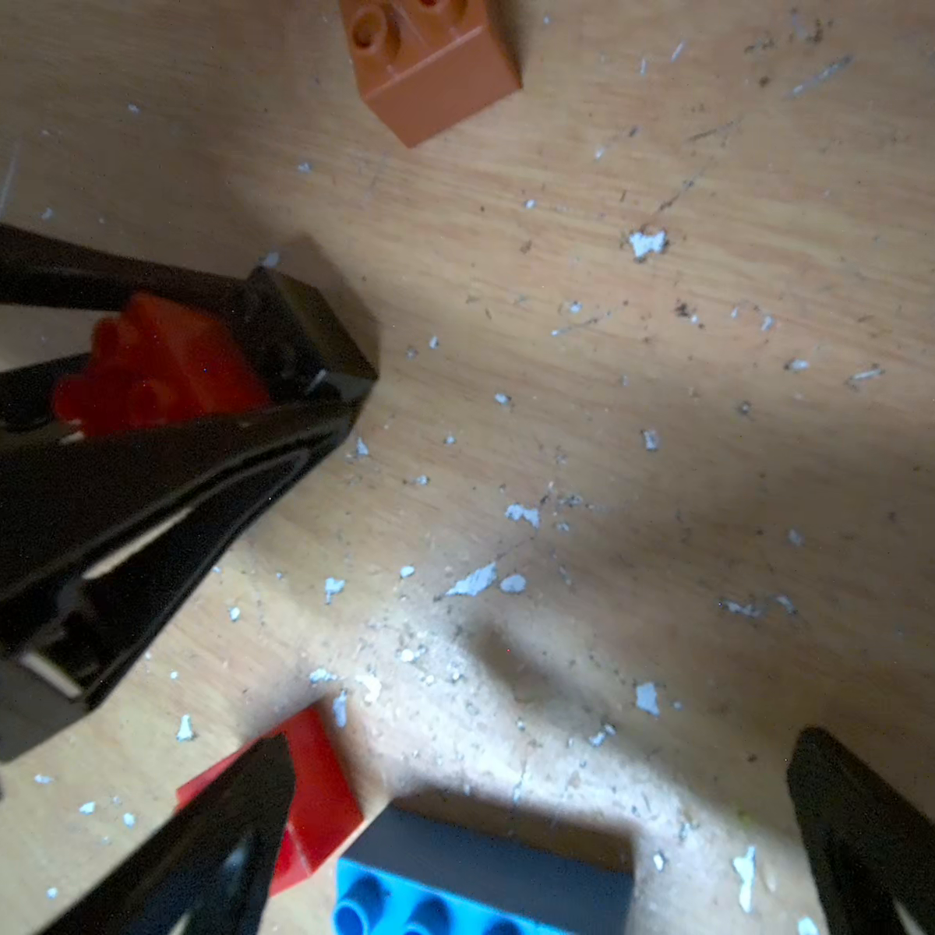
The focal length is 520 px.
If someone meant to list the small red brick at x=320, y=793 and the light blue brick at x=481, y=883 from left to right but mistakenly went right to left, which would they name first, the light blue brick at x=481, y=883 or the small red brick at x=320, y=793?
the light blue brick
Counting the small red brick at x=320, y=793 and the light blue brick at x=481, y=883, how many lie further right in the image than the light blue brick at x=481, y=883: one or none?
none
